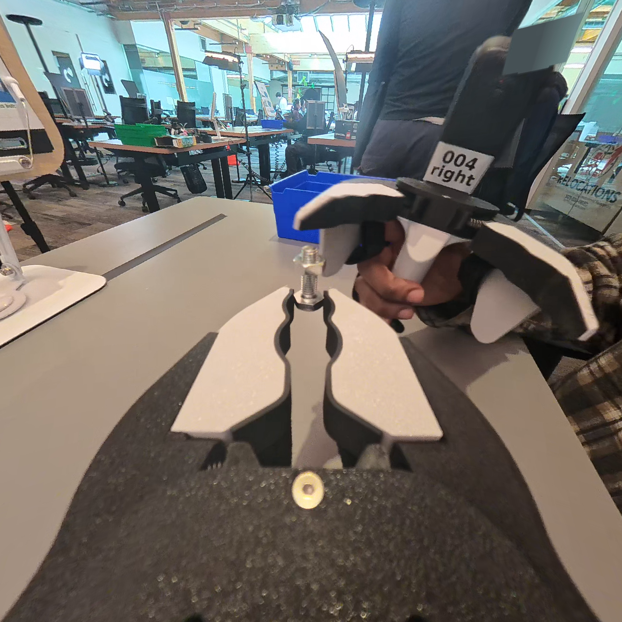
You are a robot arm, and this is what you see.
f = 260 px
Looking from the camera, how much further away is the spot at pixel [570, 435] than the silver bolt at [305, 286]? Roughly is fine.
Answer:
Approx. 10 centimetres
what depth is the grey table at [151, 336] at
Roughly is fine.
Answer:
Approx. 30 centimetres
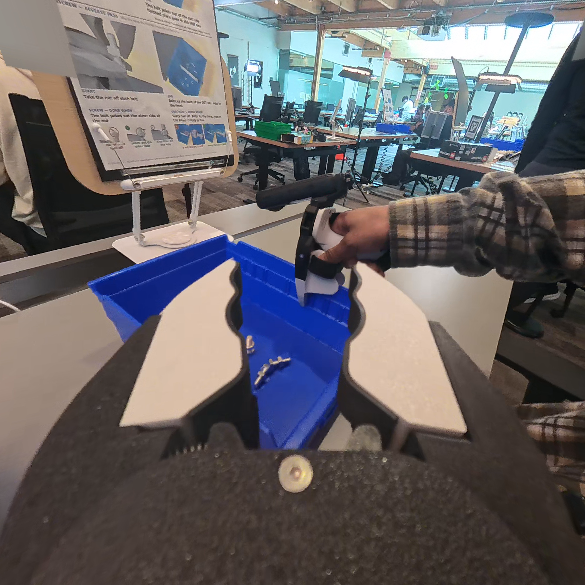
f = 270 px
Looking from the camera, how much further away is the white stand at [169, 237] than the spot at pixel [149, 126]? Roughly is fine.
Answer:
Approx. 17 centimetres
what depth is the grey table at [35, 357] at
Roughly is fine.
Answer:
Approx. 36 centimetres
